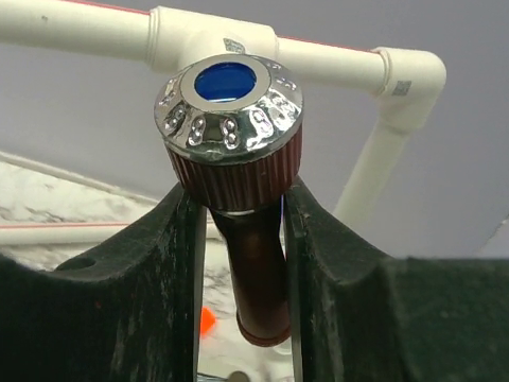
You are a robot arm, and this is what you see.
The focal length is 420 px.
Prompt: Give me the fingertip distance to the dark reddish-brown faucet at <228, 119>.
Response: Around 5.1 centimeters to the dark reddish-brown faucet at <228, 119>.

